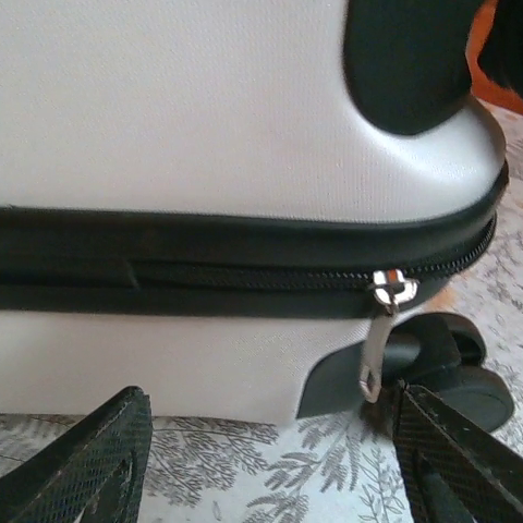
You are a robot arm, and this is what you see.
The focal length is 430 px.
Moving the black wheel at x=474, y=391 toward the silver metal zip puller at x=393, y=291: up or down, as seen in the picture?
up

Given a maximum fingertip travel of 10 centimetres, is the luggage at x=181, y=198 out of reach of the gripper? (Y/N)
N

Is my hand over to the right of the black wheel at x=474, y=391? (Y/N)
N

